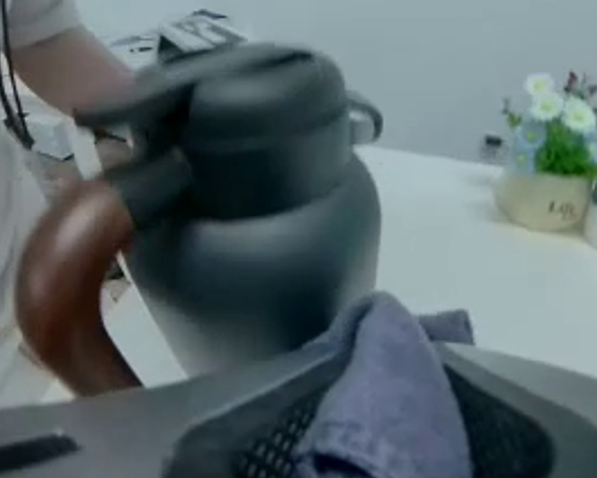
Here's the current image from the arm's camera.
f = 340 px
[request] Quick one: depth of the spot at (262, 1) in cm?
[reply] 139 centimetres
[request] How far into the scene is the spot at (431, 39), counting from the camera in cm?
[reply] 120 centimetres
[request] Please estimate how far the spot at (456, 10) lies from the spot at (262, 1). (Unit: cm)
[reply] 90 centimetres
